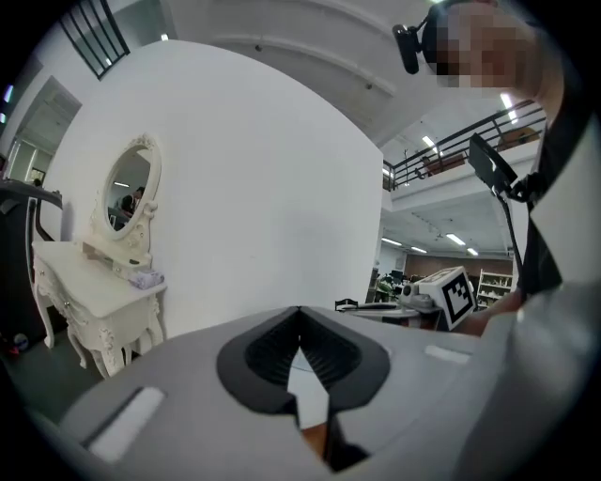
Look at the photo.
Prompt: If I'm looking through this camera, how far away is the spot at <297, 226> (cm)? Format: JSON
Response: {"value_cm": 78}

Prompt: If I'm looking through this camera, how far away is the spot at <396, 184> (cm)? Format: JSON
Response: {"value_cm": 300}

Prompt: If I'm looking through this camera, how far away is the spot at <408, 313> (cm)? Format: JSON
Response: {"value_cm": 14}

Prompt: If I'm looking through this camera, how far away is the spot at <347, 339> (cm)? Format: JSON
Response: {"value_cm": 6}

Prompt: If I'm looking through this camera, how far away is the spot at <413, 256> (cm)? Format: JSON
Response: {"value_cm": 605}

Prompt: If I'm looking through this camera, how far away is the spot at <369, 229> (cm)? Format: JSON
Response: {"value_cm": 91}

